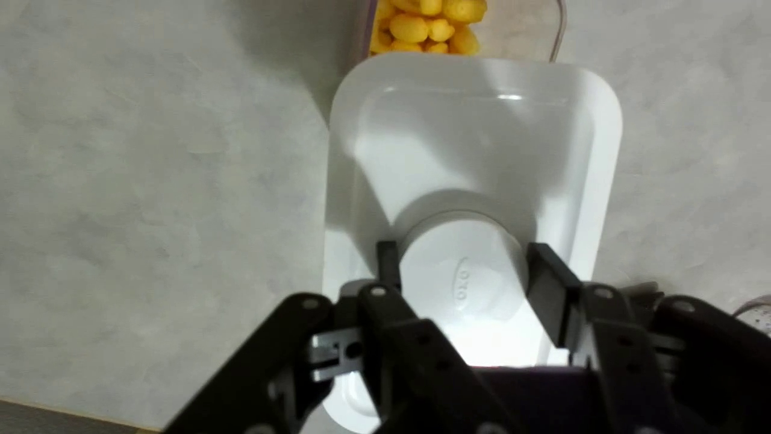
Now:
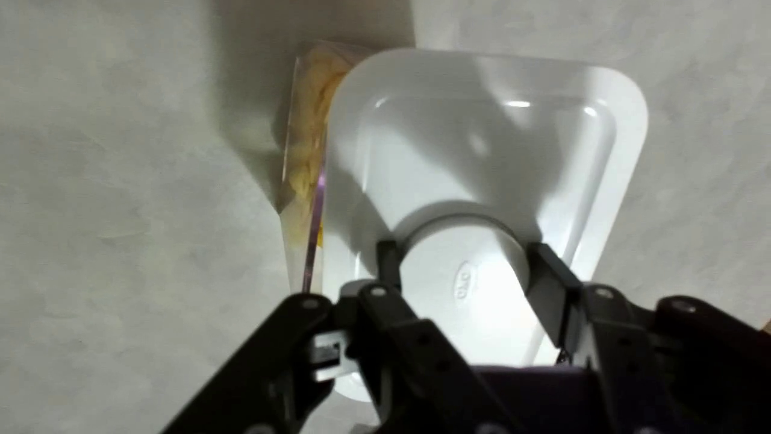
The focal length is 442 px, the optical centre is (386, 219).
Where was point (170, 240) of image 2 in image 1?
[244, 160]
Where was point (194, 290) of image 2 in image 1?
[260, 211]
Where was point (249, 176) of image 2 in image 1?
[312, 104]
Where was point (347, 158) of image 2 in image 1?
moved
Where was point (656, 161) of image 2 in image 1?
[711, 120]
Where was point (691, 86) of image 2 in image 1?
[744, 39]
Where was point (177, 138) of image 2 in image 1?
[256, 66]
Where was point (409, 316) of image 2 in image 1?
on the gripper
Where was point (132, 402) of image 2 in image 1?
[201, 317]
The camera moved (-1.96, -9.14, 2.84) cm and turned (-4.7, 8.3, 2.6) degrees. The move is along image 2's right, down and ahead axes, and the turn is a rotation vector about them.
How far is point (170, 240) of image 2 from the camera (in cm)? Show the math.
In image 1: (244, 160)
Lens distortion: small
Without the rotation = (244, 160) rotated by (4.7, -8.3, -2.6) degrees = (163, 126)
Parallax in y = 126 - 240 = -114 px
Pixels from centre = 126 - 219 = -93 px
Depth = (focal length × move down - pixels from centre × move ahead) / parallax = (442 × (-9.14) - (-93) × 2.84) / (-114) = (-4039.88 - (-264.12)) / (-114) = -3775.76 / (-114) = 33.1 cm
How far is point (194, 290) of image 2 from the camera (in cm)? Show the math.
In image 1: (260, 211)
Lens distortion: small
Without the rotation = (260, 211) rotated by (4.7, -8.3, -2.6) degrees = (185, 181)
Parallax in y = 181 - 290 = -109 px
Pixels from centre = 181 - 219 = -38 px
Depth = (focal length × move down - pixels from centre × move ahead) / parallax = (442 × (-9.14) - (-38) × 2.84) / (-109) = (-4039.88 - (-107.92)) / (-109) = -3931.96 / (-109) = 36.1 cm
